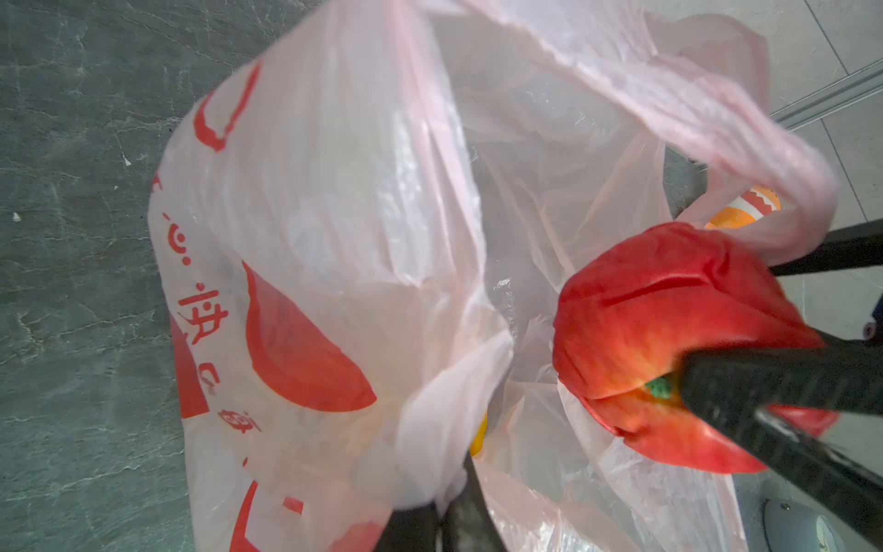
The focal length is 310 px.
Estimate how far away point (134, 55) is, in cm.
20.3
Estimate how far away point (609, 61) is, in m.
0.067
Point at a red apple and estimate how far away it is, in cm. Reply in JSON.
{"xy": [669, 344], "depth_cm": 8.0}
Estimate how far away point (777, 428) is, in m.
0.069
